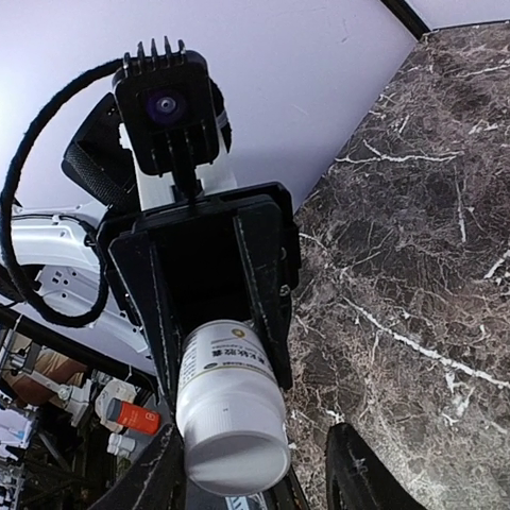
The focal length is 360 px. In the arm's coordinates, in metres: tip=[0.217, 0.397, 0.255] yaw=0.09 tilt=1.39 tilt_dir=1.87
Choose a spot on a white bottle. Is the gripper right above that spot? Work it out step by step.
White bottle: at (230, 398)
Where the gripper would land: (256, 440)
Error right in the picture ≈ 0.005 m (measured parallel to the ground, though from here the point appears left of the landing spot)
Error up in the picture ≈ 0.008 m
Picture right, in the arm's axes = (cos(yaw), sin(yaw)) = (cos(0.09), sin(0.09)) = (0.996, 0.090)
Picture up, in the arm's axes = (-sin(yaw), cos(yaw)) = (-0.090, 0.996)
Move = error right × picture right + error up × picture up = 0.005 × (0.996, 0.090) + 0.008 × (-0.090, 0.996) = (0.004, 0.008) m
New position = tip + move = (0.217, 0.397) + (0.004, 0.008) = (0.221, 0.405) m
Length of the move = √(0.004² + 0.008²) = 0.009 m
Lined up (within 0.02 m)? 0.009 < 0.02, so yes
